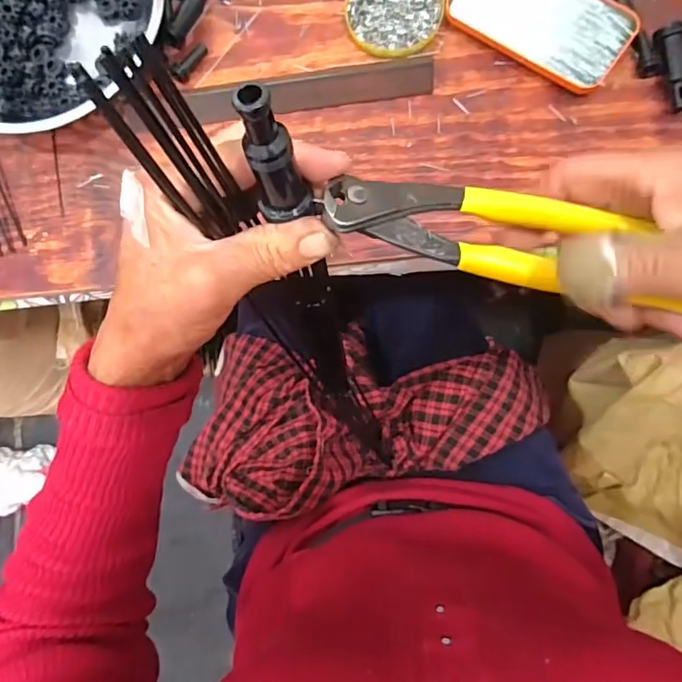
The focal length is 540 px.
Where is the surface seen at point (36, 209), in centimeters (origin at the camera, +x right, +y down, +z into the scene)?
(-27.7, -12.0, 47.2)

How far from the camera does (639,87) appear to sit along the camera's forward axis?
0.444 meters

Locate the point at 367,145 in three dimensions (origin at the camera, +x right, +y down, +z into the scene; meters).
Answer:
(0.022, -0.169, 0.456)

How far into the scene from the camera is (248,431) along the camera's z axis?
1.967ft

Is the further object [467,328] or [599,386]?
[599,386]

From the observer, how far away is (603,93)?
0.444m

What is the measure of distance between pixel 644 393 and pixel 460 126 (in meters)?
0.410

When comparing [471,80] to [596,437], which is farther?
[596,437]

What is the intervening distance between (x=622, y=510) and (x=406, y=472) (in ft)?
1.183

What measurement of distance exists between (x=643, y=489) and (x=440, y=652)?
57.8 cm

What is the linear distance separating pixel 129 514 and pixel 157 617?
3.732ft

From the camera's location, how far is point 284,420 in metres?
0.596

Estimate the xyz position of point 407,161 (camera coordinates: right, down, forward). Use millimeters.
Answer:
(55, -153, 451)

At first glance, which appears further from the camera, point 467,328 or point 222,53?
point 467,328

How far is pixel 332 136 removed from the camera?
45.8cm

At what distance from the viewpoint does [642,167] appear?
0.222 meters

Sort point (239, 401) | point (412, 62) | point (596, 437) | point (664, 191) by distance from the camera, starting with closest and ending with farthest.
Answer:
point (664, 191) → point (412, 62) → point (239, 401) → point (596, 437)

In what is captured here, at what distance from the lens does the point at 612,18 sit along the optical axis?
1.436 feet

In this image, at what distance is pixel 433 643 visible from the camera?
0.272m

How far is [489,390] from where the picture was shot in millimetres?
576

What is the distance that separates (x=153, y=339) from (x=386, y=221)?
0.378ft

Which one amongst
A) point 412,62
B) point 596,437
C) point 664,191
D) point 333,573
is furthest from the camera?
point 596,437

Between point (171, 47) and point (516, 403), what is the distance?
1.599ft
